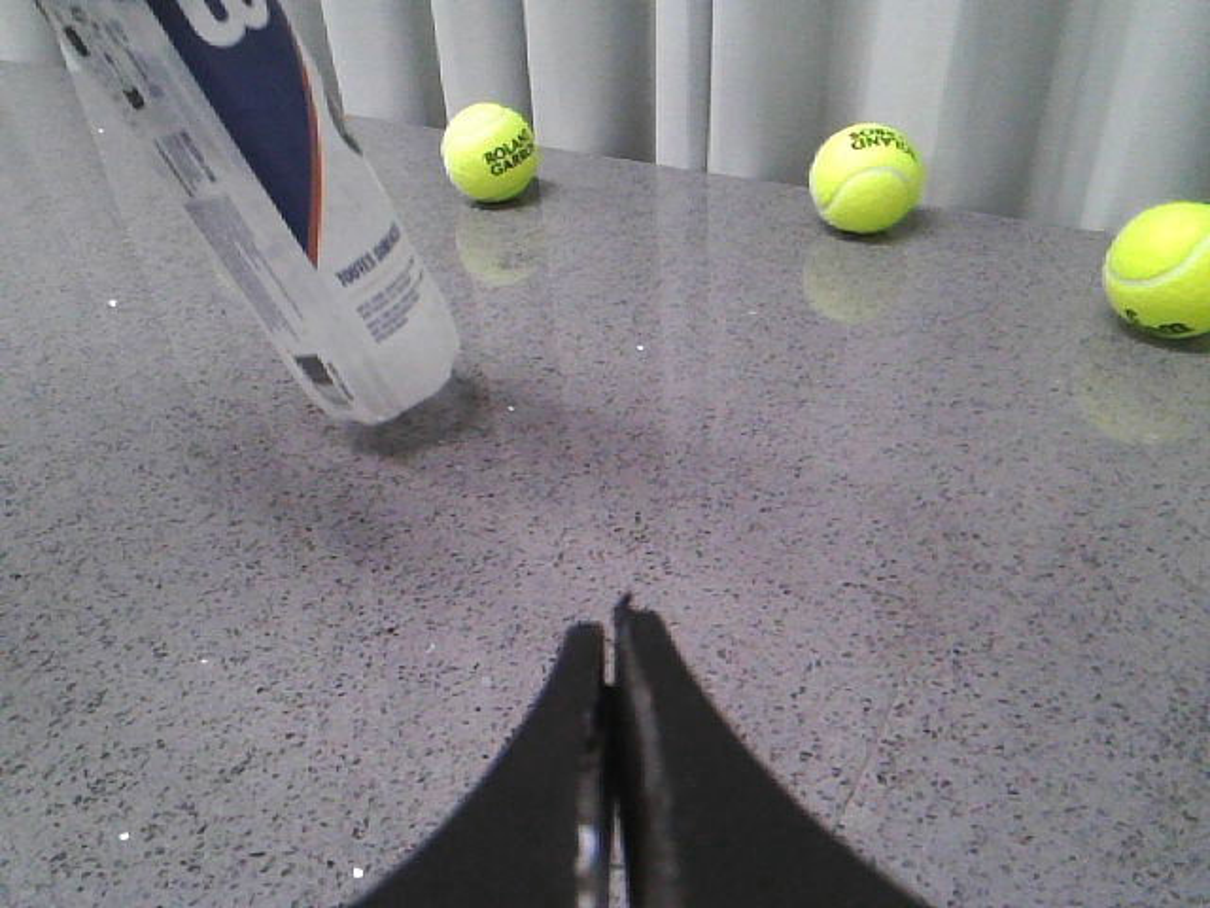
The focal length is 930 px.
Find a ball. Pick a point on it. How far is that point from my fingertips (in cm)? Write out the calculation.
Where the fingertips would meet: at (622, 687), depth ≈ 11.7 cm
Ball: at (866, 174), depth ≈ 57.2 cm
Ahead = object depth - fingertip depth = 57.2 - 11.7 = 45.5 cm
Right of the fingertips ≈ 16.1 cm
Down from the fingertips ≈ -18.9 cm
Straight-line distance = sqrt(ahead^2 + right^2 + down^2) = sqrt(45.5^2 + 16.1^2 + (-18.9)^2) = 51.8 cm
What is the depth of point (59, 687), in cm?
32.2
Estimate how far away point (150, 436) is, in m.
0.449
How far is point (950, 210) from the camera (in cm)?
63.7
